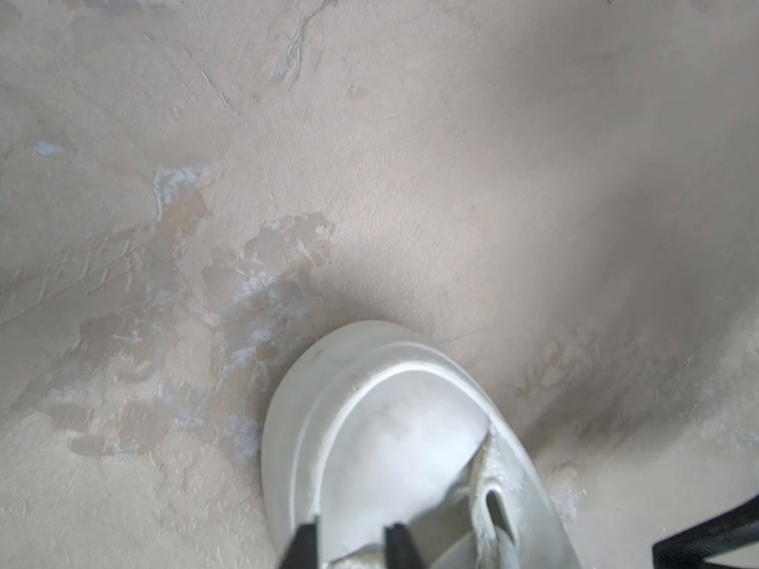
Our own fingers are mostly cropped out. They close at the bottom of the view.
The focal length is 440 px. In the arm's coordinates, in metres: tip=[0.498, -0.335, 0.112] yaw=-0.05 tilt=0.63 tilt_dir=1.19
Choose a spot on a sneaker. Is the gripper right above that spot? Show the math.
Sneaker: at (392, 444)
Going straight down, the gripper lands at: (316, 493)
Gap right in the picture ≈ 0.022 m
Gap up in the picture ≈ 0.013 m
Picture right, in the arm's axes = (cos(yaw), sin(yaw)) = (cos(-0.05), sin(-0.05)) = (0.999, -0.050)
Picture up, in the arm's axes = (-sin(yaw), cos(yaw)) = (0.050, 0.999)
Move = gap right · picture right + gap up · picture up = 0.022 · (0.999, -0.050) + 0.013 · (0.050, 0.999) = (0.023, 0.012) m
New position = tip + move = (0.498, -0.335) + (0.023, 0.012) = (0.521, -0.323) m
Length of the move = √(0.023² + 0.012²) = 0.026 m
Lined up (within 0.02 m)? 0.026 ≥ 0.02, so no
